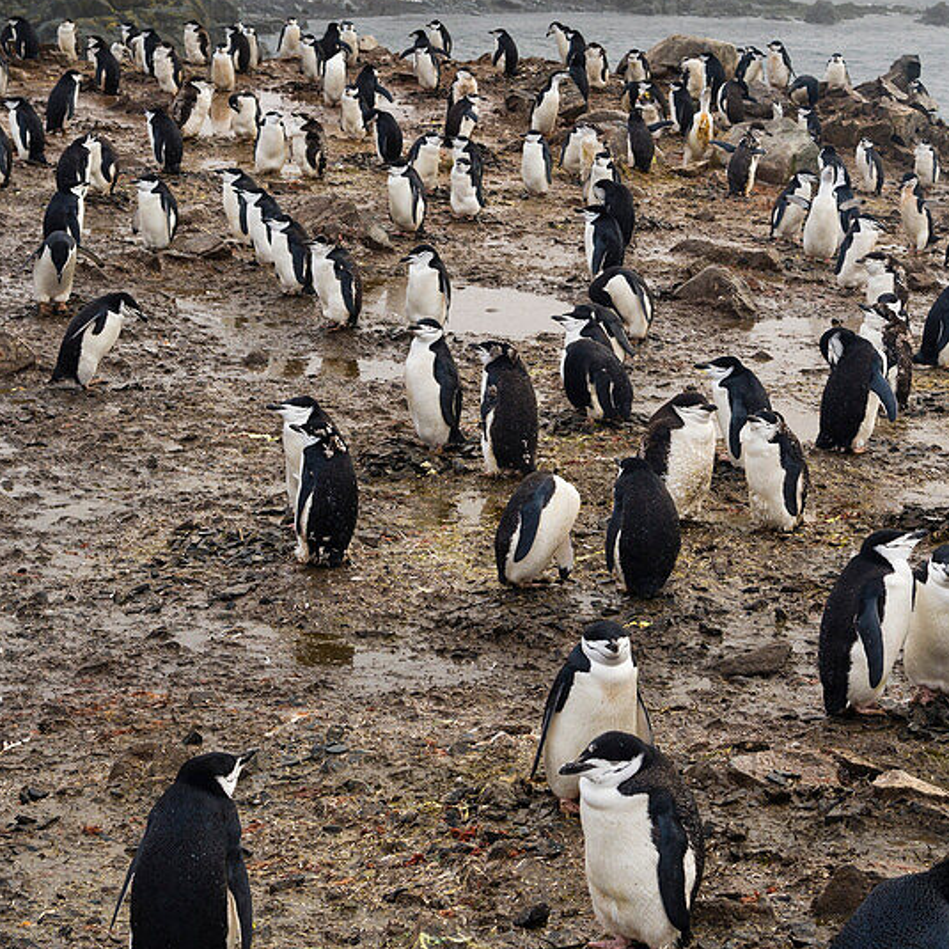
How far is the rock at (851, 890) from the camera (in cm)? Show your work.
Opposite edges: (869, 871), (822, 922)
Physical size ≈ 22.6 cm
Size in pixels = √((869 − 822)² + (922 − 871)²) = 69 px
Focal length ≈ 1560 px
Distance from the camera = focal length × physical size / size in pixels = 1560 × 22.6 / 69 = 511.0 cm
